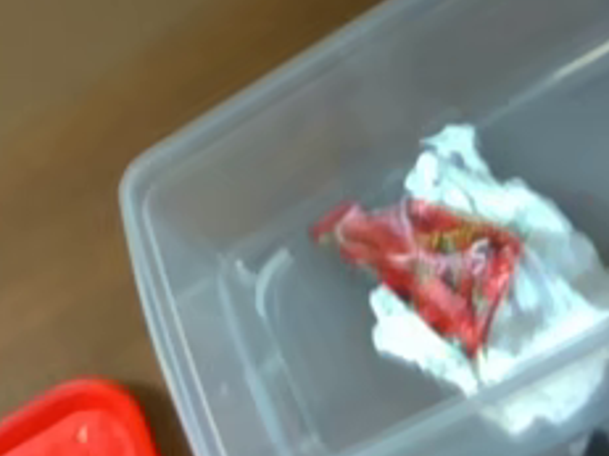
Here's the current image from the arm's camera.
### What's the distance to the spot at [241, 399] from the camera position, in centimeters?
about 39.3 cm

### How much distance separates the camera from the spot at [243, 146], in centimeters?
about 42.1 cm

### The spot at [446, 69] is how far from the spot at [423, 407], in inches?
about 6.6 in

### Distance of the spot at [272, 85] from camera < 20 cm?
no

